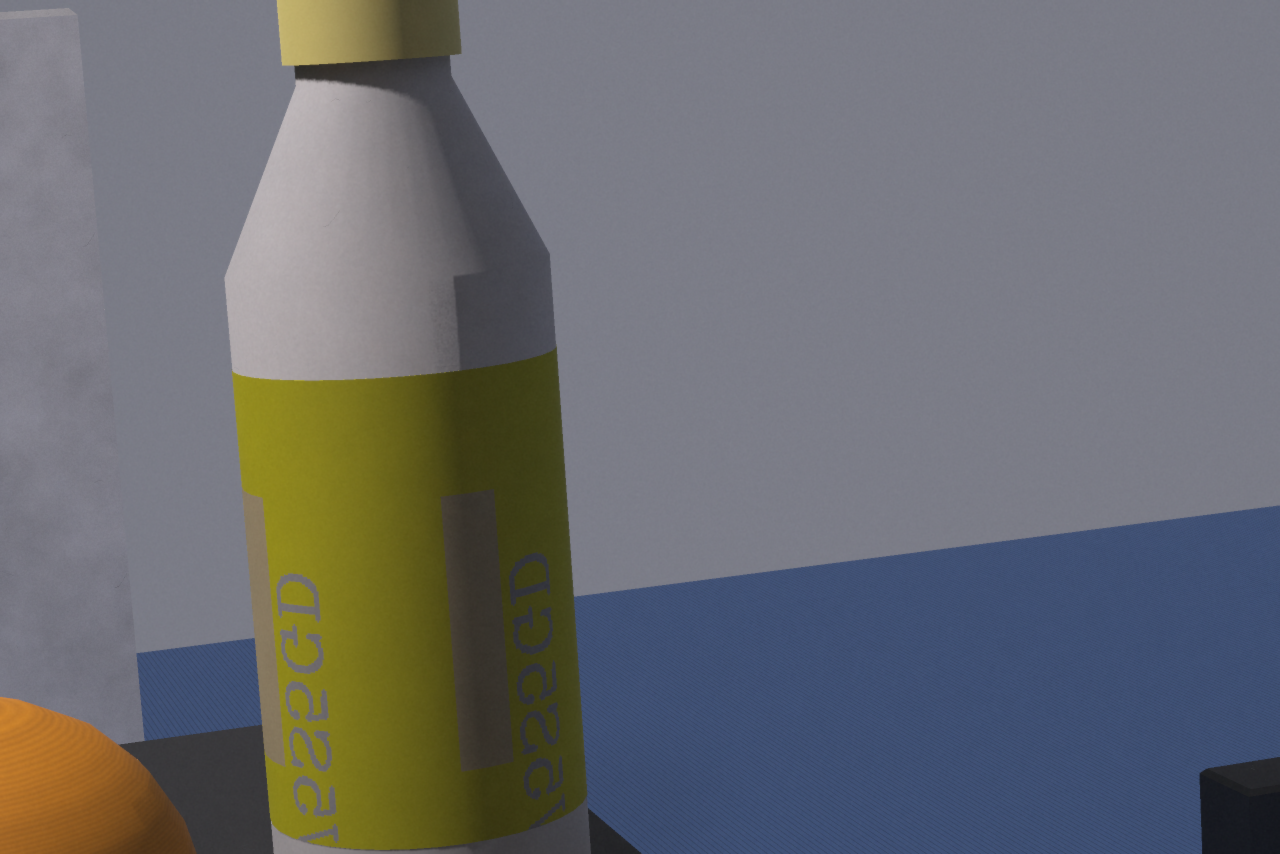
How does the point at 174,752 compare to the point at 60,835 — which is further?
the point at 174,752

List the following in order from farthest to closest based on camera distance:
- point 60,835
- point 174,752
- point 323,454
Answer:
point 174,752, point 323,454, point 60,835

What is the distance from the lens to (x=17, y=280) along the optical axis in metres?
1.548

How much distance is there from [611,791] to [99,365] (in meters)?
2.348

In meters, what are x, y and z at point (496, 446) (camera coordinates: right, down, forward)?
(-0.023, 0.003, 0.464)

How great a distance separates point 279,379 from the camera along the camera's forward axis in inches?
18.21

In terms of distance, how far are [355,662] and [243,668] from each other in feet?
14.139

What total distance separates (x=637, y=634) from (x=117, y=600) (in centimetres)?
321.6

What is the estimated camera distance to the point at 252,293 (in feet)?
1.523

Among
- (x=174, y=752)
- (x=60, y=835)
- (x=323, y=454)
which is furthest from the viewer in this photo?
(x=174, y=752)

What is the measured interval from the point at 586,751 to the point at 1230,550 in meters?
1.601

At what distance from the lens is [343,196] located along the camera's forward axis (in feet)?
1.506

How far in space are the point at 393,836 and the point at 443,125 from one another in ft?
0.383

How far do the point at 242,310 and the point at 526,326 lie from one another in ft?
0.153

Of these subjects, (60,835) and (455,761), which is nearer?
(60,835)

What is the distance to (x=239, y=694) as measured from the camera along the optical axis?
4534 millimetres

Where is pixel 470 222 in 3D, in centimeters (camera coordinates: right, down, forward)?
(-2.7, -3.3, 46.2)

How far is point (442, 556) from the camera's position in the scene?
0.462 m

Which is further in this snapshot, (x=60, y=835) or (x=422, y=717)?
(x=422, y=717)

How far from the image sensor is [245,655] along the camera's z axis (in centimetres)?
481.2

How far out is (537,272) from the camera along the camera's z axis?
0.472 meters

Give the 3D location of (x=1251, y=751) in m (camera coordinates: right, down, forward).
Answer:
(0.823, 0.437, 3.835)

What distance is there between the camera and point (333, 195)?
0.459 meters
